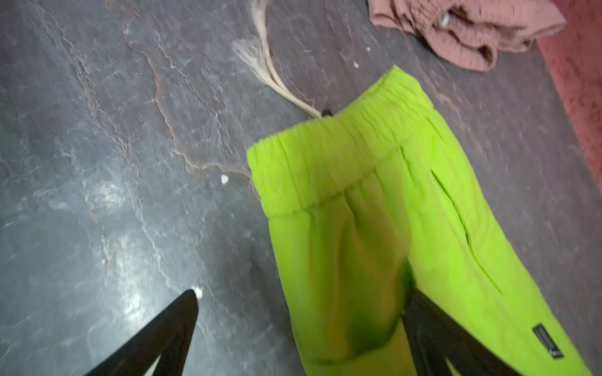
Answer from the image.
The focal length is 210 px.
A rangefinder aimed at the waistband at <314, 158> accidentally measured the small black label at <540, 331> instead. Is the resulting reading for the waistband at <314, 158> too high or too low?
Too high
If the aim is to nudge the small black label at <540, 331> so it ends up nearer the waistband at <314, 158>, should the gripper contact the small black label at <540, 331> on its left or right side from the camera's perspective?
Right
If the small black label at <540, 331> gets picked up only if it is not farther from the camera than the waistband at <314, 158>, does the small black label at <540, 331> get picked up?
No
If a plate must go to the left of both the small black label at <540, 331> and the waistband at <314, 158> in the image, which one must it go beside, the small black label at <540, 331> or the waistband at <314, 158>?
The waistband
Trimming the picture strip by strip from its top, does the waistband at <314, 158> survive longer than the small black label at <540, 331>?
No
